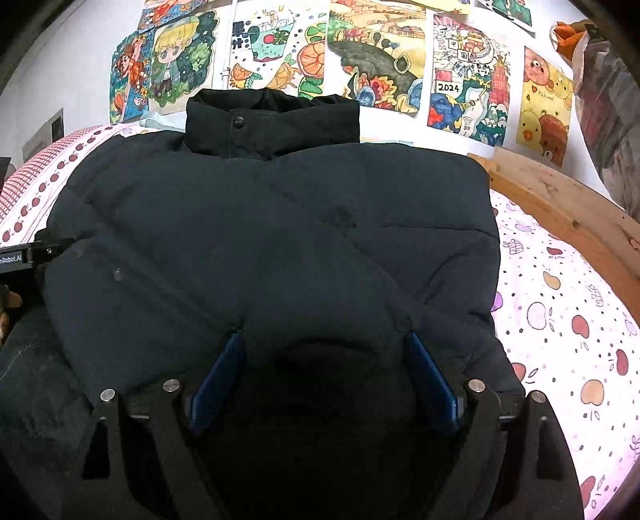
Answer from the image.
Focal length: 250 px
Input: Range to pixel (455, 391) (centimeters)?
Output: Pixel (455, 391) sits about 6.3 cm away.
Input: What's the depth of pixel (203, 406) in this frame (centimeters)?
Output: 6.2 cm, roughly.
Input: Let me know whether pixel (489, 87) is farther from the camera than 17 cm. Yes or no?
Output: yes
Input: Say how far pixel (515, 171) is from pixel (203, 406). [centimeters]
Output: ~66.0 cm
